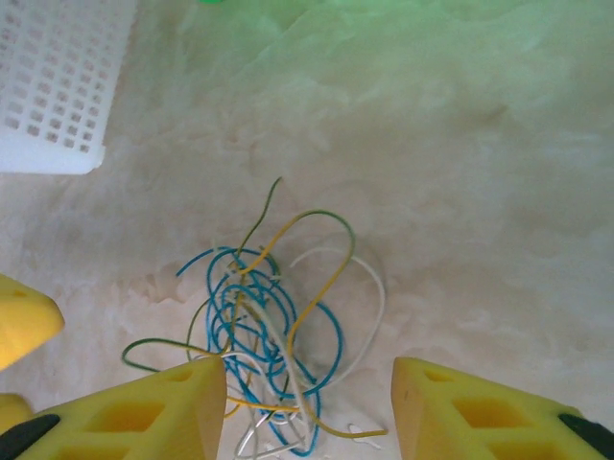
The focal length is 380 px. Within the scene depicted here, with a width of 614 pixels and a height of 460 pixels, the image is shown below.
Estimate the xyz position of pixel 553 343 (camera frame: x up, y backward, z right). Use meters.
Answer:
(-0.040, -0.138, 0.091)

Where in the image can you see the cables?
[269,326]

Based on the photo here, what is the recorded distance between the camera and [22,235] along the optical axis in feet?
1.282

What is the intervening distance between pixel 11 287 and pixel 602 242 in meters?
0.228

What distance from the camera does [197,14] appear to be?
11.25 inches

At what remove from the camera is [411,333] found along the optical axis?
0.166 meters

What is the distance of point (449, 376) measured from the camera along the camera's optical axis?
3.10 inches

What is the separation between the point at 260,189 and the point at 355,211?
0.065 m

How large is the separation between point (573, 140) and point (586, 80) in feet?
0.080

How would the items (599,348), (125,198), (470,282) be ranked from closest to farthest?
(599,348), (470,282), (125,198)

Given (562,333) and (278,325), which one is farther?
(278,325)

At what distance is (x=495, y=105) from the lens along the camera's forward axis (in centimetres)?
16.1

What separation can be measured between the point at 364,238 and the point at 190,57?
20.3 cm

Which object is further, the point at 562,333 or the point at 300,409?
the point at 300,409

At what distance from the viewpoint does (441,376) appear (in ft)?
0.260

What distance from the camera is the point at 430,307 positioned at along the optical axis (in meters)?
0.163

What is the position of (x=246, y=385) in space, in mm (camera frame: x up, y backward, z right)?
(-78, -194, -32)

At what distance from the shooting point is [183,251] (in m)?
0.253
